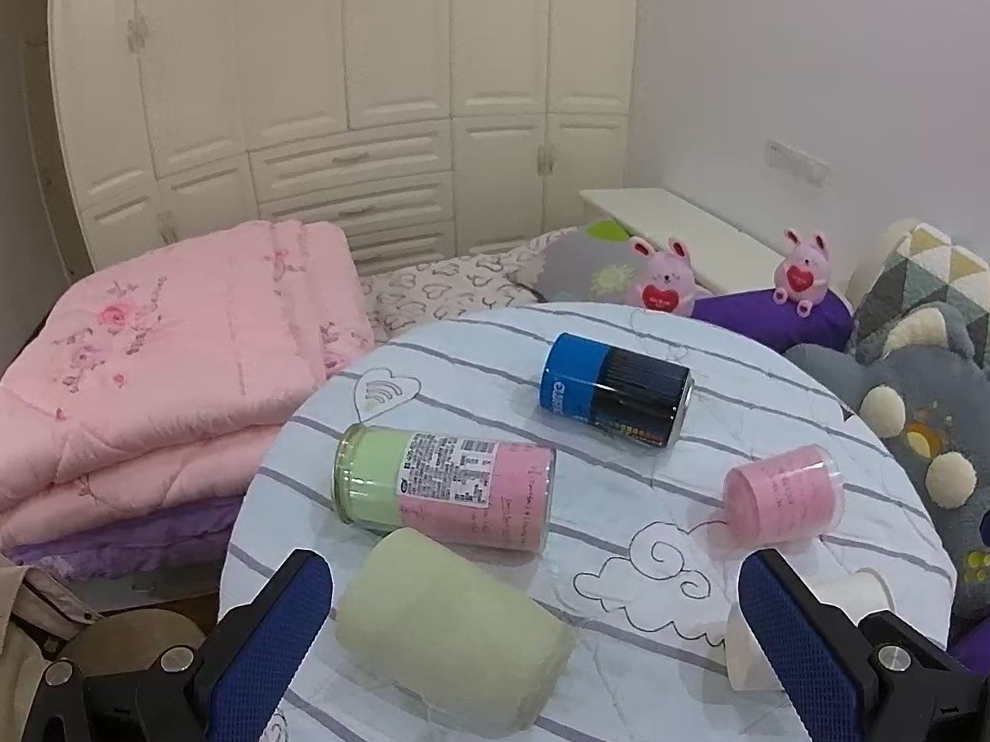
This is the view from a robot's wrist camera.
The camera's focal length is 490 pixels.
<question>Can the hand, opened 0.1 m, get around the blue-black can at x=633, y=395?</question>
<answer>Yes.</answer>
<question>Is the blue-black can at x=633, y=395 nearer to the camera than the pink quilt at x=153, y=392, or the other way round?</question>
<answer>The blue-black can.</answer>
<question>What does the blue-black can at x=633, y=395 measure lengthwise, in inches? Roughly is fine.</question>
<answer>4 in.</answer>
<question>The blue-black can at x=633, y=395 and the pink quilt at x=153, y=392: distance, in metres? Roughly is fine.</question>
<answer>0.77 m.</answer>
